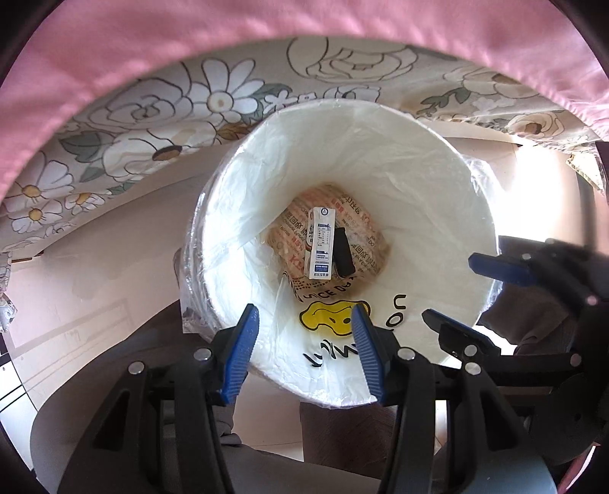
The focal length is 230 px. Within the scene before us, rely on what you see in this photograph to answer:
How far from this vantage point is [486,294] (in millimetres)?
167

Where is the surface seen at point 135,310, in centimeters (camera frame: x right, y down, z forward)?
(-41.1, 13.8, 43.3)

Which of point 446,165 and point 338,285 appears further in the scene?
point 338,285

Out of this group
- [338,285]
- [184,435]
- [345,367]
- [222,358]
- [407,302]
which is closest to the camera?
[184,435]

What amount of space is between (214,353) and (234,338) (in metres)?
0.014

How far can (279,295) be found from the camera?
11.27 inches

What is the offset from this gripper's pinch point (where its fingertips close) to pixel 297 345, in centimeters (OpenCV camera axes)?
(-1.0, 6.2, 9.7)

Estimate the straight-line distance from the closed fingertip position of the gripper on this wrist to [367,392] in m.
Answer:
0.116

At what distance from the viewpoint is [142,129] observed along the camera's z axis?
9.6 centimetres

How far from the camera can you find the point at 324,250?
38.5cm

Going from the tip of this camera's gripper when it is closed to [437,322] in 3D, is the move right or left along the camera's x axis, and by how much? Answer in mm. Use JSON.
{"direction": "right", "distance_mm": 78}

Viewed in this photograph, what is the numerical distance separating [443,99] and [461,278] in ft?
0.561

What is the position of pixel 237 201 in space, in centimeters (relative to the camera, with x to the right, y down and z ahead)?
(-5.7, -4.1, 18.0)

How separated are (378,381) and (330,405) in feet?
0.398

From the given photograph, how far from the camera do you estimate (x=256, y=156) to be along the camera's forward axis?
16.5cm

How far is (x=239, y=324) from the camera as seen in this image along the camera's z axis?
0.099m

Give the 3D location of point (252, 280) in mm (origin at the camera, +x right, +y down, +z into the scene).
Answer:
(-56, 28, 234)

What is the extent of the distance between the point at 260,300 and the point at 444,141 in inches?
8.79

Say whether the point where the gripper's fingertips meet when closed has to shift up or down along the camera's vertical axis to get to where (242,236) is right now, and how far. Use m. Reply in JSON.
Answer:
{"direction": "up", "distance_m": 0.050}

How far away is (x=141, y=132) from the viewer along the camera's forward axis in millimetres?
99

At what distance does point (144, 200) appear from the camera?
0.412 meters

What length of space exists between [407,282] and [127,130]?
0.324 metres

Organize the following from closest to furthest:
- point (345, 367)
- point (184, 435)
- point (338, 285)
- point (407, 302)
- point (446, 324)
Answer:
point (184, 435) < point (446, 324) < point (345, 367) < point (407, 302) < point (338, 285)

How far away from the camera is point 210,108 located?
0.355 ft

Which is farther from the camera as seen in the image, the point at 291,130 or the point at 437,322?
the point at 291,130

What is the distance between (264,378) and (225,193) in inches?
5.53
